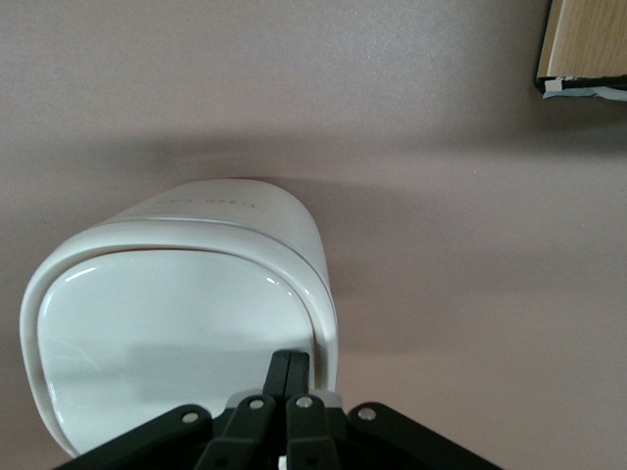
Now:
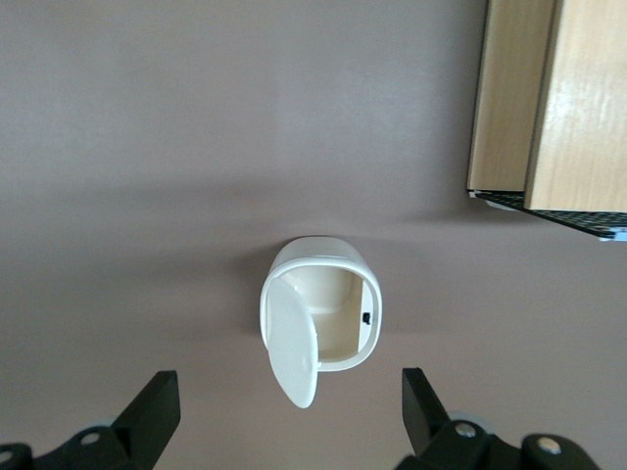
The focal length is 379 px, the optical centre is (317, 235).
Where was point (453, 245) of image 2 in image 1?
[501, 198]
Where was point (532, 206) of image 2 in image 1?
out of view
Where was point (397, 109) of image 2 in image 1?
out of view
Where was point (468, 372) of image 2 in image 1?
[510, 420]
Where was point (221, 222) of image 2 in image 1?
[36, 150]
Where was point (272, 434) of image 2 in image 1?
out of view
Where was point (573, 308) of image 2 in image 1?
out of view
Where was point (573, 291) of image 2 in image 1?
out of view
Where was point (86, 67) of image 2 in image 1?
out of view
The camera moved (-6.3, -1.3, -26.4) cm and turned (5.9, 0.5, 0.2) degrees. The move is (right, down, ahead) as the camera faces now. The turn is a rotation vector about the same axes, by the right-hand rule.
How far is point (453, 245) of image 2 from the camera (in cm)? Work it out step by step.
Match in image 1: (501, 198)
Lens distortion: small
With the camera's turn undone = (501, 198) rotated by (-5.9, -0.5, -0.2) degrees = (496, 237)
Parallax in x = 496 - 453 = 43 px
Pixels from centre = 496 - 317 = 179 px
Depth = (focal length * move right - pixels from centre * move ahead) / parallax = (379 * (-6.3) - 179 * (-26.4)) / 43 = (-2387.7 - (-4725.6)) / 43 = 2337.9 / 43 = 54.4 cm
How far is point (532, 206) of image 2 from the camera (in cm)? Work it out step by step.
Match in image 1: out of view, so can't triangulate
Depth: about 36.0 cm
